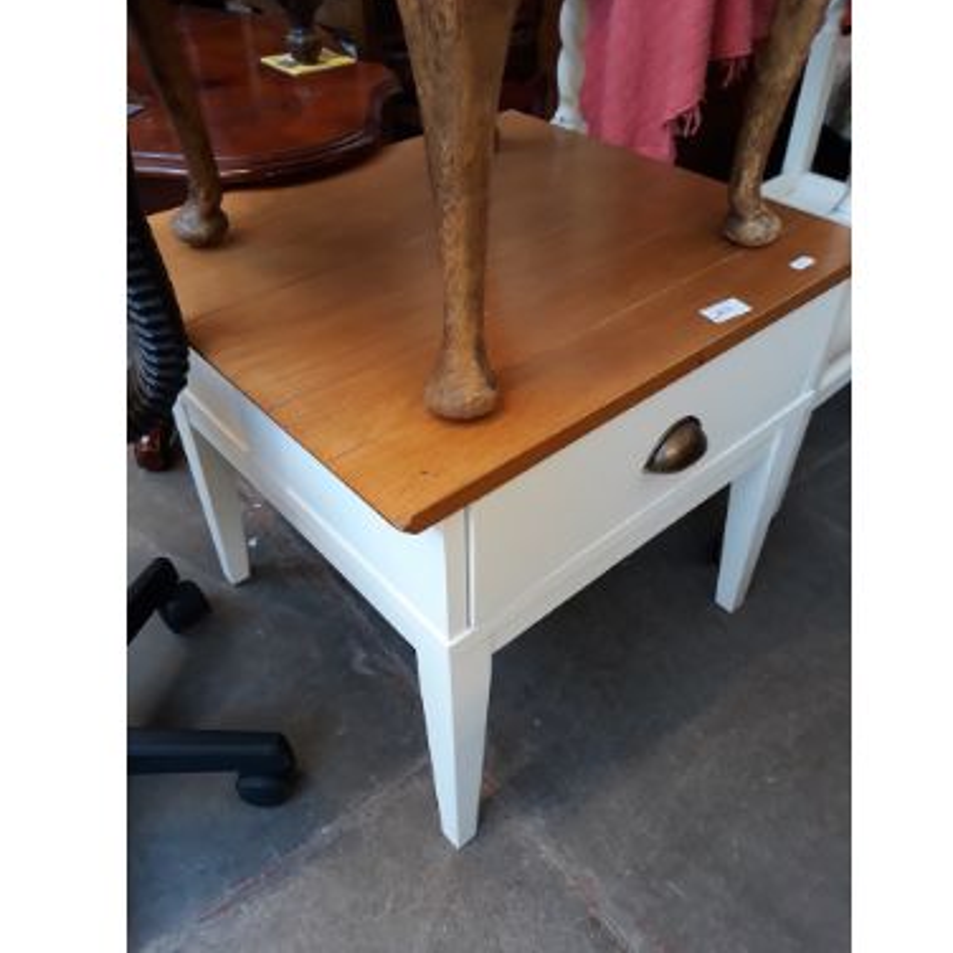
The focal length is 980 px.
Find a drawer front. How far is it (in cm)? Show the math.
Location: (617, 480)
Opposite edges: (470, 599), (842, 287)
Apparent size = sqrt((842 - 470)^2 + (599 - 287)^2) = 486 px
True size ≈ 45.3 cm
Distance = focal length * true size / apparent size = 980 * 45.3 / 486 = 91.3 cm
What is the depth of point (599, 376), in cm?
82.4
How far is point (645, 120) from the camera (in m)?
1.218
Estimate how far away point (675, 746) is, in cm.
125.8
